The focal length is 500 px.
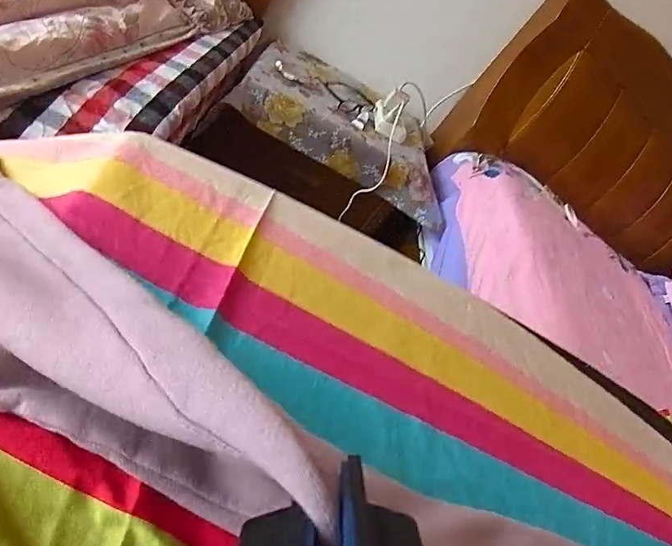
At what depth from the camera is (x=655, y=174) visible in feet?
4.39

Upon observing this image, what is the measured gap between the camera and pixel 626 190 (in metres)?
1.37

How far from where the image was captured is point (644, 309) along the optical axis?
4.096 feet

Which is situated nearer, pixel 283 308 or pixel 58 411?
pixel 58 411

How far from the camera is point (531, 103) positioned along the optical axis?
4.204 feet

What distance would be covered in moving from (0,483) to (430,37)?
1440 mm

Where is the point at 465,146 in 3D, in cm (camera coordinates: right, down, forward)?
(35.7, -36.1, 134.6)

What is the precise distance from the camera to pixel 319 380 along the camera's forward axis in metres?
0.30

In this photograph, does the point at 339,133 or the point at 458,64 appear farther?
the point at 458,64

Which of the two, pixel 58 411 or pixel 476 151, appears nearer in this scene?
pixel 58 411

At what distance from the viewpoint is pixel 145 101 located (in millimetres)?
754

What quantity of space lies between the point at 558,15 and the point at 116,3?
1.06m

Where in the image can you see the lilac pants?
[75, 336]

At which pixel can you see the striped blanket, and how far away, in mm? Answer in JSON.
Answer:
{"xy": [417, 385], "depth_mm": 339}

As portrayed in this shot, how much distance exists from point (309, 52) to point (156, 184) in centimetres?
118.0

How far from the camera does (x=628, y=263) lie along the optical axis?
4.706 feet

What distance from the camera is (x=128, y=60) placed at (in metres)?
0.80

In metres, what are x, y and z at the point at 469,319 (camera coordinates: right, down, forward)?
(0.117, 0.039, 0.430)

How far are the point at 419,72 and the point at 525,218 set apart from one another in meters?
0.59
